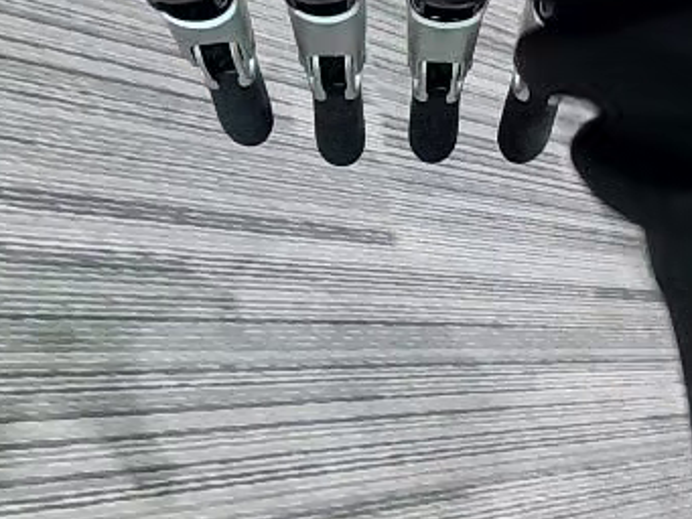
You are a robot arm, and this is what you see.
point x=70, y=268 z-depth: 25.8 cm.
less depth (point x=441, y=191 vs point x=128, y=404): Point x=128, y=404.
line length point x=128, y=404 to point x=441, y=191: 23.1 cm.
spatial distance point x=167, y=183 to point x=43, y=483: 13.4 cm.
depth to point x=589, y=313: 44.8 cm.
